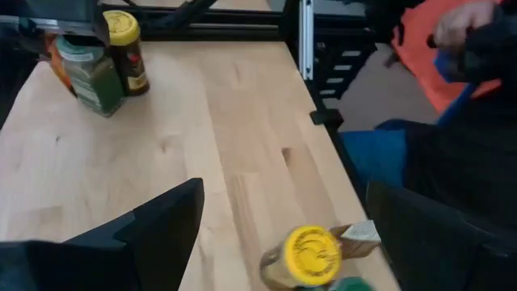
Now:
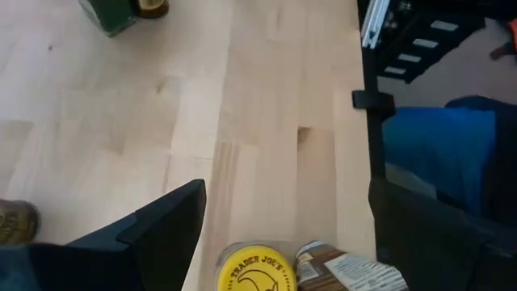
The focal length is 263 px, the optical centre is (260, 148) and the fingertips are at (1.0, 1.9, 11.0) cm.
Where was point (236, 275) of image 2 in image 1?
[298, 248]
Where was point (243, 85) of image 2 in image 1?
[229, 129]
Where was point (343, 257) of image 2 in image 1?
[351, 228]
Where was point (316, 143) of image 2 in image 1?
[298, 157]
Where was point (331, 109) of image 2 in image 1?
[299, 129]
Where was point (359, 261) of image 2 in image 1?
[361, 226]
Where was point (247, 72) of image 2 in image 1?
[228, 118]
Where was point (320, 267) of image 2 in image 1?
[339, 238]
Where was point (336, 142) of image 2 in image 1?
[312, 152]
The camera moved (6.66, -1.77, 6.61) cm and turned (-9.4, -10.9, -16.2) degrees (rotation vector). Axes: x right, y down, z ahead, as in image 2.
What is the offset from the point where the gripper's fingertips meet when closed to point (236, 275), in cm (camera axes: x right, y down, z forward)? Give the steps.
In image 1: (298, 248)
Lens distortion: small
Corrected for the turn = (298, 248) rotated by (9.4, 10.9, 16.2) degrees = (324, 218)
Shift in x = 324 - 236 = 88 px
Pixels from centre = 324 - 260 = 64 px
Depth = (focal length · move right - pixels from centre · move ahead) / shift = (263 · 6.66 - 64 · 6.61) / 88 = (1751.58 - 423.04) / 88 = 1328.54 / 88 = 15.1 cm
Right of the camera = (x - centre x) · depth / focal length = (236 - 260) · 15.1 / 263 = -1.4 cm
Down from the camera = (y - centre y) · depth / focal length = (275 - 148) · 15.1 / 263 = 7.3 cm
From the fingertips = (right, down, depth) - fingertips = (-1.4, 7.3, 15.1) - (1.0, 1.9, 11.0) = (-2.4, 5.4, 4.1) cm
Between the fingers? no
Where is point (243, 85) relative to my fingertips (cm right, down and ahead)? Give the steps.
In image 1: (229, 129)
Lens distortion: small
Corrected for the turn = (229, 129) rotated by (9.4, 10.9, 16.2) degrees = (291, 84)
Shift in x = 291 - 243 = 48 px
Pixels from centre = 291 - 260 = 31 px
Depth = (focal length · move right - pixels from centre · move ahead) / shift = (263 · 6.66 - 31 · 6.61) / 48 = (1751.58 - 204.91) / 48 = 1546.67 / 48 = 32.2 cm
Right of the camera = (x - centre x) · depth / focal length = (243 - 260) · 32.2 / 263 = -2.1 cm
Down from the camera = (y - centre y) · depth / focal length = (85 - 148) · 32.2 / 263 = -7.7 cm
From the fingertips = (right, down, depth) - fingertips = (-2.1, -7.7, 32.2) - (1.0, 1.9, 11.0) = (-3.1, -9.6, 21.2) cm
Between the fingers? no
